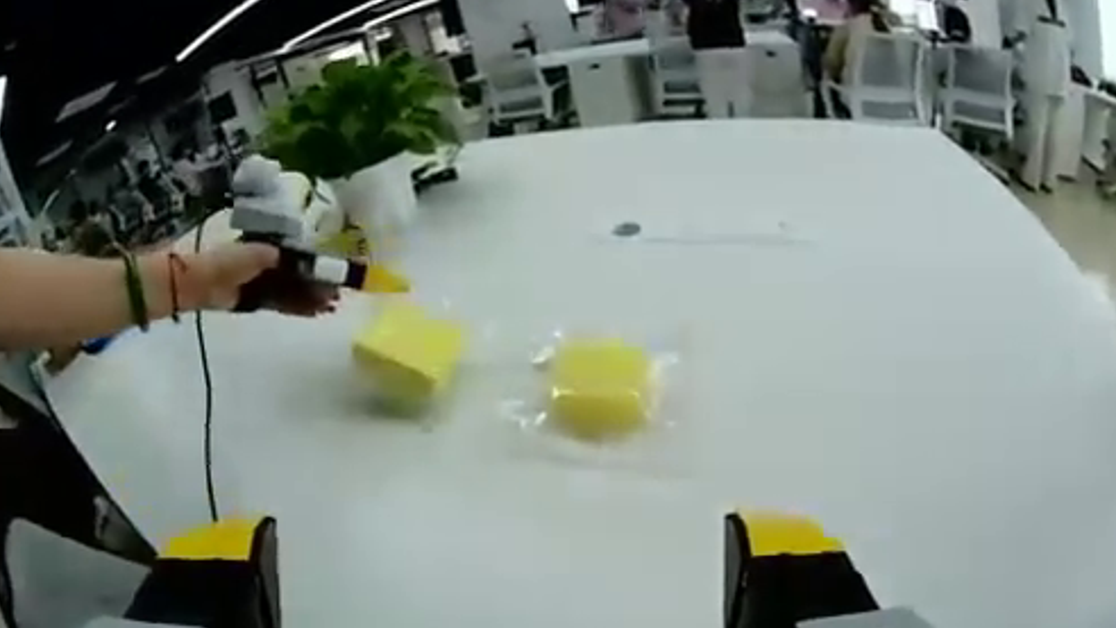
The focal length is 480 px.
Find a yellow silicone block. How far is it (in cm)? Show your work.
Location: (599, 375)
Opposite edges: (552, 388), (652, 388)
Size in pixels = 652 − 552 = 100 px
Actual size ≈ 7.6 cm
Distance from the camera = focal length × actual size / size in pixels = 480 × 7.6 / 100 = 36.5 cm
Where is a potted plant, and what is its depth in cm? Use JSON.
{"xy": [348, 128], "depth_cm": 67.3}
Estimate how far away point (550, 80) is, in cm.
317.3
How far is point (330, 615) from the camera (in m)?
0.270
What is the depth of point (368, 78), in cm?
70.1
